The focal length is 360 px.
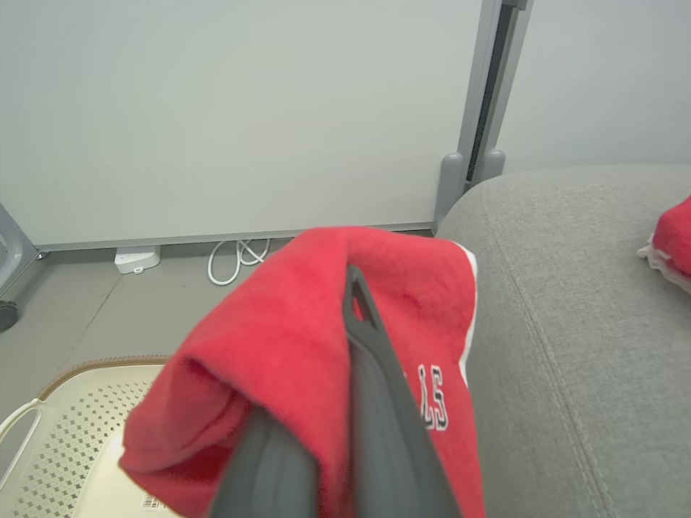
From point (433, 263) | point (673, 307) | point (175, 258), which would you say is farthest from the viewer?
point (175, 258)

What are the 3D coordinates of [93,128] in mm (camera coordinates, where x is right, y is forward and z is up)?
(-444, 595, 231)

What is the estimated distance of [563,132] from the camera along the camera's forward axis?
636 millimetres

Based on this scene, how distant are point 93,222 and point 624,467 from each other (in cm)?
90.5

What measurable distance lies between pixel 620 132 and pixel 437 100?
1.173 feet

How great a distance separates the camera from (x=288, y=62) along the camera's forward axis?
0.539 metres

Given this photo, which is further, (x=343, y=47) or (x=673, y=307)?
(x=343, y=47)

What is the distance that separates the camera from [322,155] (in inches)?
25.63

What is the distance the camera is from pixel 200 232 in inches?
30.01

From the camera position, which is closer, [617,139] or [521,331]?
[521,331]

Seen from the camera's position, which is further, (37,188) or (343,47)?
(37,188)

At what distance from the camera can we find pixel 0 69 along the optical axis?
52.0 cm

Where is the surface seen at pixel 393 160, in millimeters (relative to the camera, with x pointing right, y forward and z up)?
(90, 664, 188)

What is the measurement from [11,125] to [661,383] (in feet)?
3.016

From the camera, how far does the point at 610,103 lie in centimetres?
59.8

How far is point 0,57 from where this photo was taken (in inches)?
19.99

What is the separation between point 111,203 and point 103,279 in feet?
0.665

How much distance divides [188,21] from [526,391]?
0.617 metres

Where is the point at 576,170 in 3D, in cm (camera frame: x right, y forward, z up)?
(26.5, 40.0, 10.1)

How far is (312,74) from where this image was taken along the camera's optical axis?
554 mm

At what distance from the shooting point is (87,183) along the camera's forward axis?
66.9 cm

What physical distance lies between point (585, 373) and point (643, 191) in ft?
0.761

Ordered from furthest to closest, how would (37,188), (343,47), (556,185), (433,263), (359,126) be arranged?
1. (37,188)
2. (359,126)
3. (343,47)
4. (556,185)
5. (433,263)
